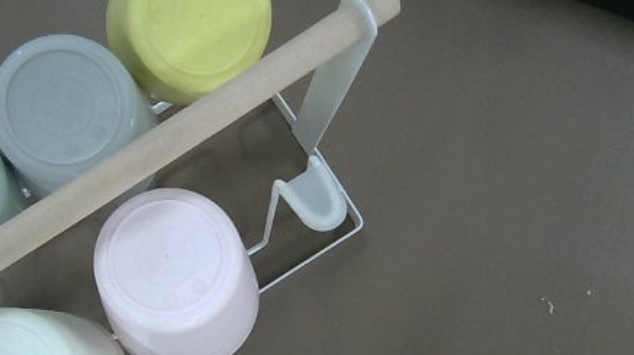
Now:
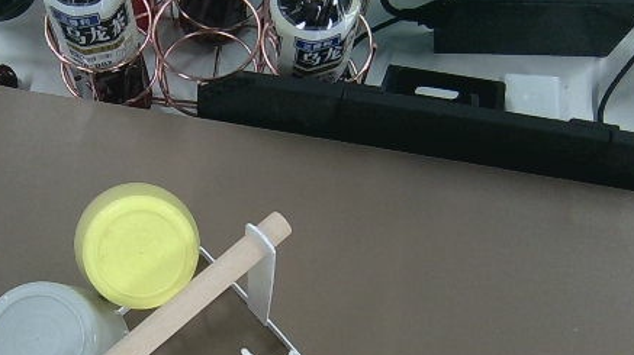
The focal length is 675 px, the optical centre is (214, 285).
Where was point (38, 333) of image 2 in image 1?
[63, 99]
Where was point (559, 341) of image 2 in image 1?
[632, 218]
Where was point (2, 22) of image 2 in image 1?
out of view
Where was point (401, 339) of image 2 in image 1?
[459, 192]
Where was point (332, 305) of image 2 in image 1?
[389, 142]
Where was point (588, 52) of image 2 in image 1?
out of view
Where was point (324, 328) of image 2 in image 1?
[375, 167]
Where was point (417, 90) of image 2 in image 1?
out of view
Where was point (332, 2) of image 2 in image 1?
out of view
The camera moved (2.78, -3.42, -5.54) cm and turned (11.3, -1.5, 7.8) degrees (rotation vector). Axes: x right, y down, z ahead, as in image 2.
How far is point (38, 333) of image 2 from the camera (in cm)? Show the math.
Match in image 1: (63, 99)
Lens distortion: small
Corrected for the turn = (63, 99) rotated by (-11.3, 1.5, -7.8) degrees = (72, 257)
Shift in y = 257 − 333 = -76 px
Pixels from centre = 257 − 285 = -28 px
Depth = (focal length × move down − pixels from centre × move ahead) / shift = (675 × (-3.42) − (-28) × (-5.54)) / (-76) = (-2308.5 − 155.12) / (-76) = -2463.62 / (-76) = 32.4 cm
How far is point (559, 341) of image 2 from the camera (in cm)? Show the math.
Match in image 1: (632, 218)
Lens distortion: small
Corrected for the turn = (632, 218) rotated by (-11.3, 1.5, -7.8) degrees = (649, 293)
Shift in x = 649 − 559 = 90 px
Pixels from centre = 649 − 214 = 435 px
Depth = (focal length × move right − pixels from centre × move ahead) / shift = (675 × 2.78 − 435 × (-5.54)) / 90 = (1876.5 − (-2409.9)) / 90 = 4286.4 / 90 = 47.6 cm
